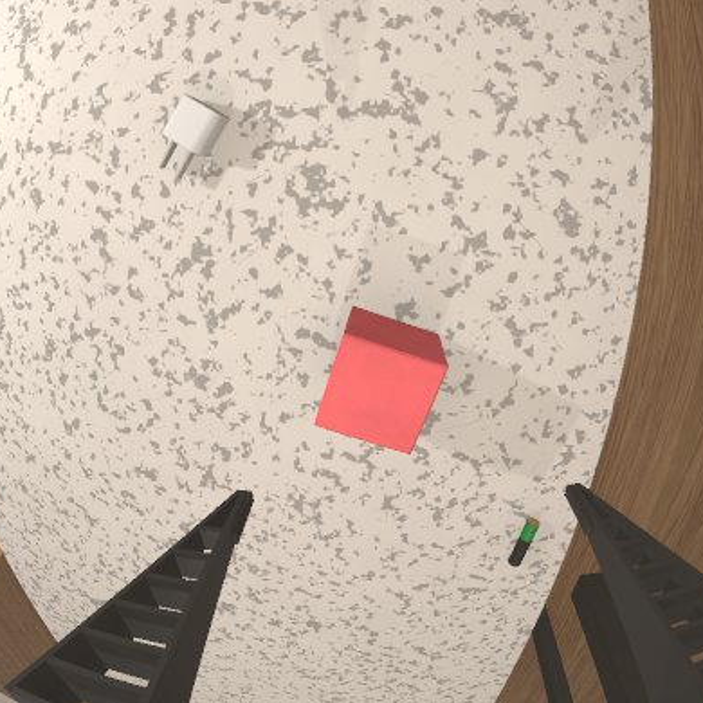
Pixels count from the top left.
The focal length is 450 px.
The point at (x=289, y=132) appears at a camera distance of 22cm.
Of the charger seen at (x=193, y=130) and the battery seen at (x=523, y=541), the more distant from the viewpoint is the battery.
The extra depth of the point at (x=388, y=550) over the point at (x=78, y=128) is 9cm.
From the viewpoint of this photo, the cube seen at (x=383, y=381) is 21cm away.
